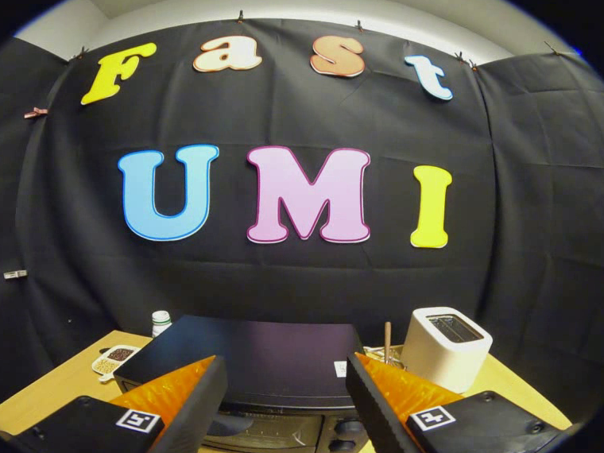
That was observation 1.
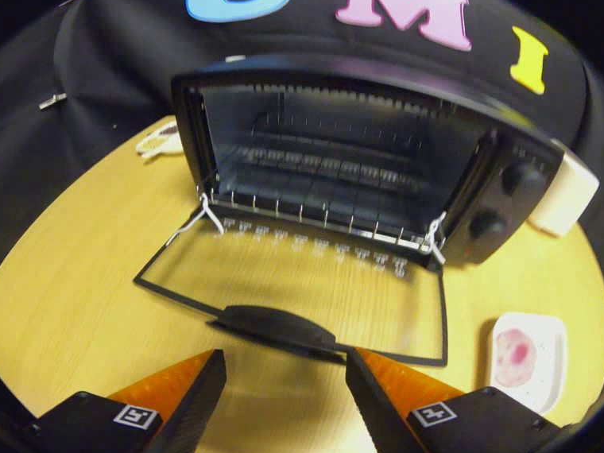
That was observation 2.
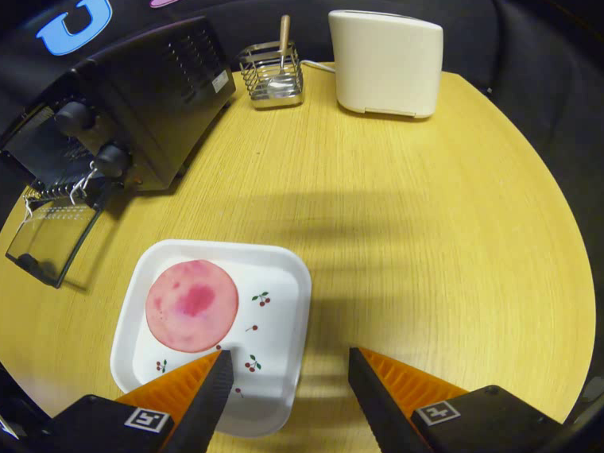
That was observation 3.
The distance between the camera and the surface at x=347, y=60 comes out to 0.228 metres.
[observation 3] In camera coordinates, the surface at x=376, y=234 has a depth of 0.199 metres.
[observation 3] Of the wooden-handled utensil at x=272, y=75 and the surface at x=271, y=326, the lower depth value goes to the surface at x=271, y=326.
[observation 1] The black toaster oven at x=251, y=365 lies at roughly 0.281 metres from the camera.
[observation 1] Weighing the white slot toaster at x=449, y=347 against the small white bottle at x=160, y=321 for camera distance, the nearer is the white slot toaster.
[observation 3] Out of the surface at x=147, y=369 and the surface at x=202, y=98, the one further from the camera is the surface at x=202, y=98.
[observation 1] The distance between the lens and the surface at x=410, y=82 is 0.801 metres.
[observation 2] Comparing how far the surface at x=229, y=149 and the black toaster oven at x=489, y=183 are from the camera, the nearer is the black toaster oven at x=489, y=183.
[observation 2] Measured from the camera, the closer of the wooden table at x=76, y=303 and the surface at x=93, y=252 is the wooden table at x=76, y=303.
